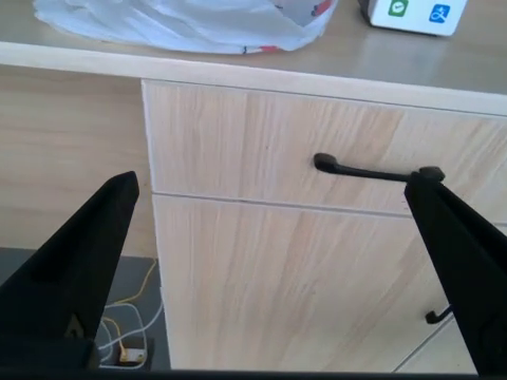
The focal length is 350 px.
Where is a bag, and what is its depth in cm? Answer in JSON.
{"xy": [224, 26], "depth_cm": 25.2}
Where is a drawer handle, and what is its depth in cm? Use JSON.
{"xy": [325, 163], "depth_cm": 31.1}
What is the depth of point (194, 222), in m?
0.387
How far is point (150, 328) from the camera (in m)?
1.064
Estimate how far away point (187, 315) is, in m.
0.541
